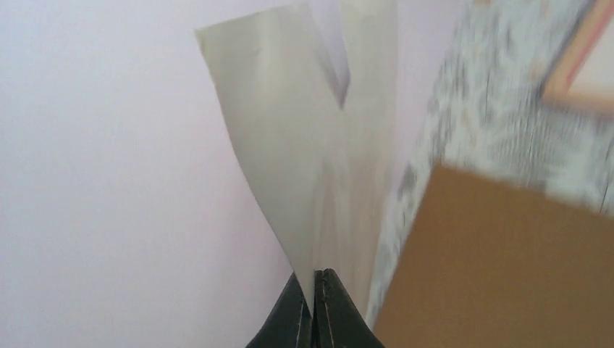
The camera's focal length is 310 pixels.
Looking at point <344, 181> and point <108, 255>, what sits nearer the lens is point <108, 255>.
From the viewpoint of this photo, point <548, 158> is 352 mm away.
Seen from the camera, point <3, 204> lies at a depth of 282 mm.
